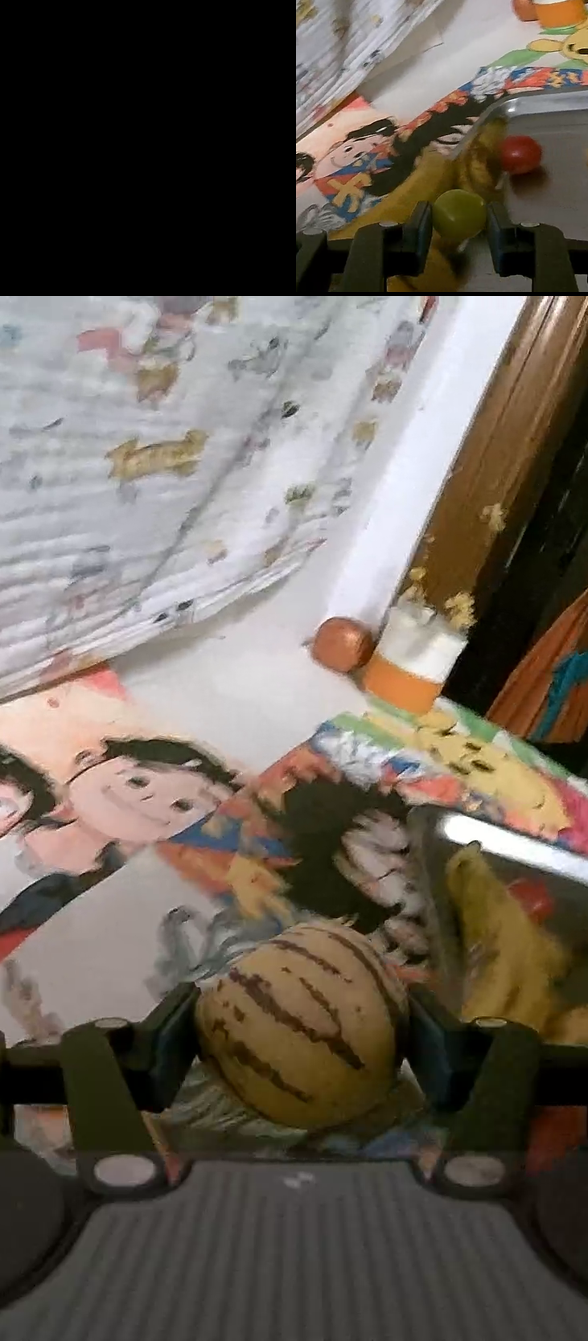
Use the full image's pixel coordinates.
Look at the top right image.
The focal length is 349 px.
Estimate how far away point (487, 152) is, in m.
0.261
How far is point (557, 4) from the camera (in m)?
0.479
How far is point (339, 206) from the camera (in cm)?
29.4
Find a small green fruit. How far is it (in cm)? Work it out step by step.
Position in the image: (457, 212)
Opposite edges: (444, 193), (474, 237)
Size in pixels = √((474 - 444)² + (237 - 193)²) = 53 px
Actual size ≈ 2.2 cm
Depth = focal length × actual size / size in pixels = 349 × 2.2 / 53 = 14.5 cm
